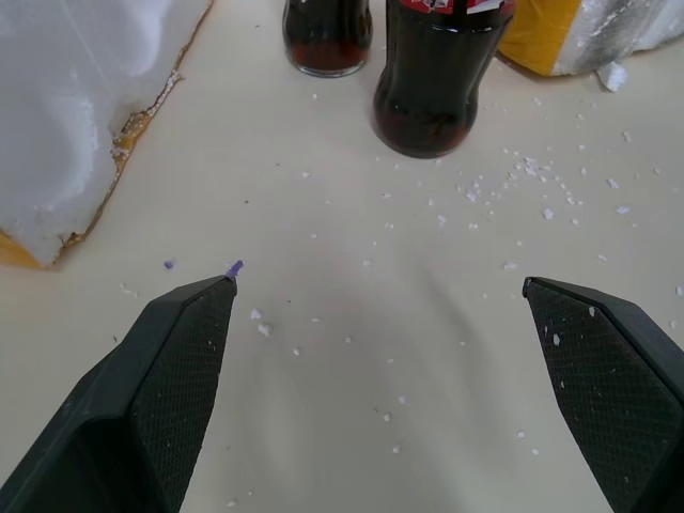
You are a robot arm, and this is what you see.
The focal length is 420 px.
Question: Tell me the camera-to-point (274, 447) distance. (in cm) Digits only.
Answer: 15

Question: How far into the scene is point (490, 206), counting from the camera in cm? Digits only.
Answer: 22

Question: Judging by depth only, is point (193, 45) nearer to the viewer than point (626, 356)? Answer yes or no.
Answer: no

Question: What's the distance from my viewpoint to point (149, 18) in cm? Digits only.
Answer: 24

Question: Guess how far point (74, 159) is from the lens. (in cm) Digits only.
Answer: 20

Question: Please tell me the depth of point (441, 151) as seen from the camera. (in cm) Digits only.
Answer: 23

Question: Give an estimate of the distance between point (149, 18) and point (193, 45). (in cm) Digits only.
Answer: 4

